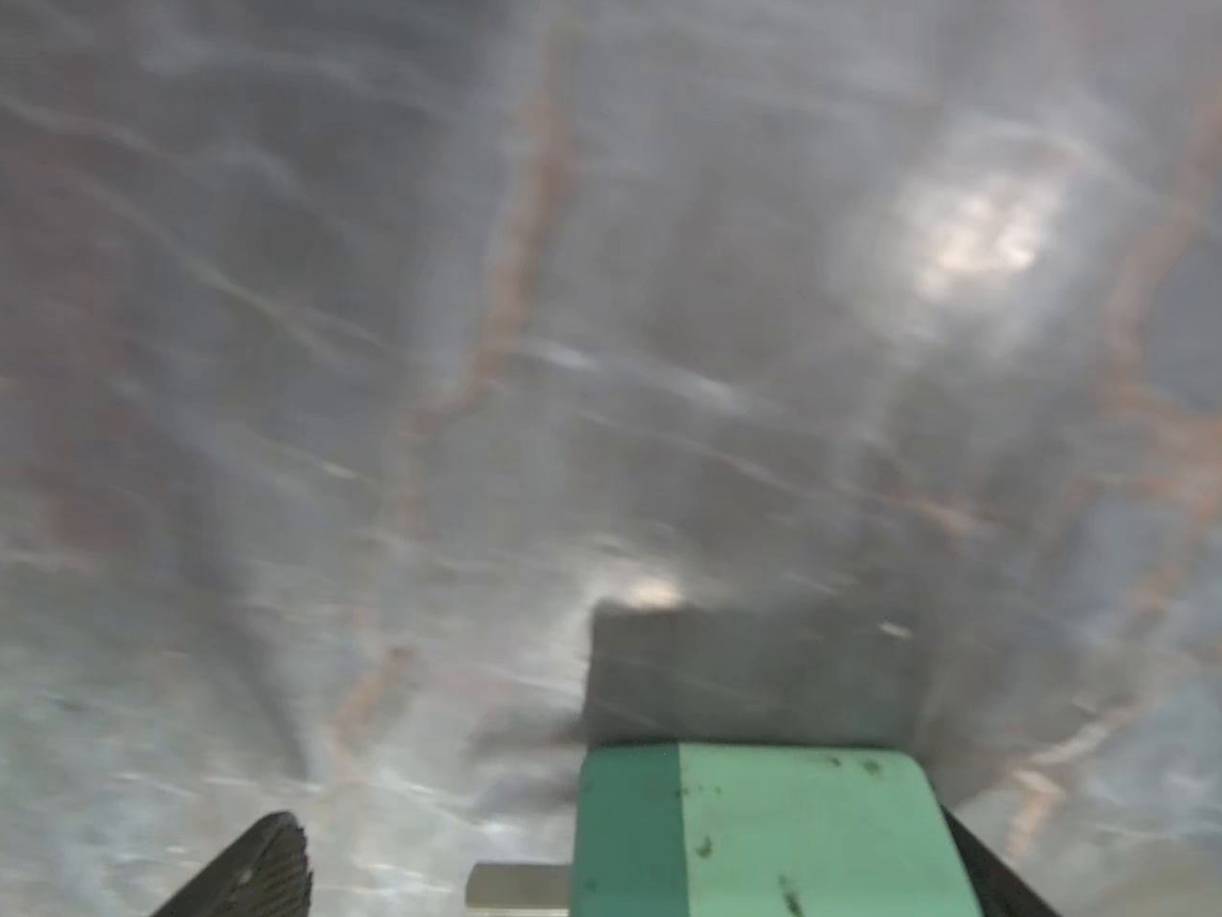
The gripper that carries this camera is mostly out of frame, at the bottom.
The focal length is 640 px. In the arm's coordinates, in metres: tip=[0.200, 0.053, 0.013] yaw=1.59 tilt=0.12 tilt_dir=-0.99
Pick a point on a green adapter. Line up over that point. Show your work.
Green adapter: at (783, 899)
Spot straight below the gripper: (599, 867)
Gap right in the picture ≈ 0.023 m
Gap up in the picture ≈ 0.018 m, ignoring height (the point only appears below the landing spot because of the viewpoint)
Picture right, in the arm's axes = (cos(yaw), sin(yaw)) = (cos(1.59), sin(1.59)) = (-0.019, 1.000)
Picture up, in the arm's axes = (-sin(yaw), cos(yaw)) = (-1.000, -0.019)
Move = gap right × picture right + gap up × picture up = 0.023 × (-0.019, 1.000) + 0.018 × (-1.000, -0.019) = (-0.018, 0.023) m
Goal = tip + move = (0.200, 0.053) + (-0.018, 0.023) = (0.182, 0.076) m
Distance to move = √((-0.018)² + 0.023²) = 0.029 m
Lined up before the move (within 0.02 m)? 0.029 ≥ 0.02, so no
